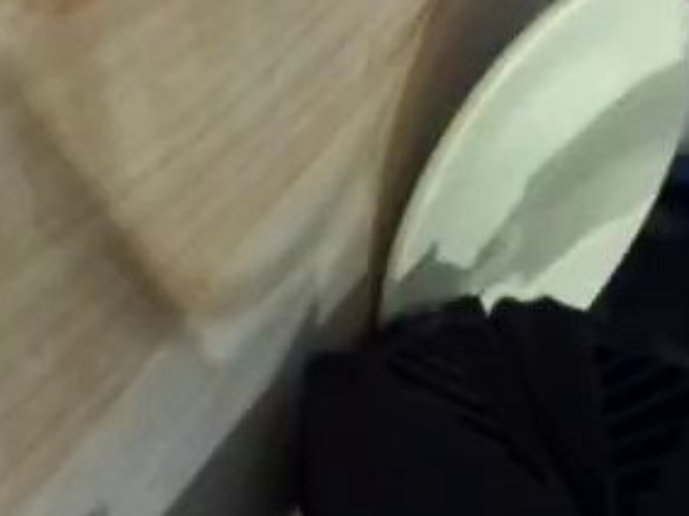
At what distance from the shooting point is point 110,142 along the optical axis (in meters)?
0.094

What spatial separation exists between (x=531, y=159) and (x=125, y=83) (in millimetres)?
119

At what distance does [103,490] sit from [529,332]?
0.097 metres

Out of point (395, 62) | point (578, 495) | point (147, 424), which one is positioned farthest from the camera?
point (395, 62)

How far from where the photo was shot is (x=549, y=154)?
7.76 inches

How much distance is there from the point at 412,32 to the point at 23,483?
0.368 ft

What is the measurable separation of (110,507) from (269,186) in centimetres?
5.0

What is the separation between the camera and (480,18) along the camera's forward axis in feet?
0.683

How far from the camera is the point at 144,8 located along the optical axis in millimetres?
95

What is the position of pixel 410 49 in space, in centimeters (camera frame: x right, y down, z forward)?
(1.2, -4.0, 17.1)

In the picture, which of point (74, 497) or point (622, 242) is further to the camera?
point (622, 242)

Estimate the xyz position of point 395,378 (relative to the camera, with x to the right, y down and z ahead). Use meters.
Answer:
(0.009, 0.022, 0.165)

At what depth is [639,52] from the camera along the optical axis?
198 millimetres

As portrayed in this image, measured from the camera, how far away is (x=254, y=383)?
0.141 metres

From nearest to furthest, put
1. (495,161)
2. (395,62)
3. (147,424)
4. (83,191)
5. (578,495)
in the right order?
(83,191)
(147,424)
(578,495)
(395,62)
(495,161)

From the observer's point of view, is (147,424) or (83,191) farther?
(147,424)

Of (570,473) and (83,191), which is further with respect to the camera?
(570,473)

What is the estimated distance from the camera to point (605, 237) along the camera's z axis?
221mm

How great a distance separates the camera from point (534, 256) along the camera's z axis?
0.686 ft

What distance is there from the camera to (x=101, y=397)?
104mm

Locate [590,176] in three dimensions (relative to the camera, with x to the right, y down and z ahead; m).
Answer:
(0.056, -0.019, 0.208)

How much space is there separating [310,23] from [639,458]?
89mm

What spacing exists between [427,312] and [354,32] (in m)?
0.063
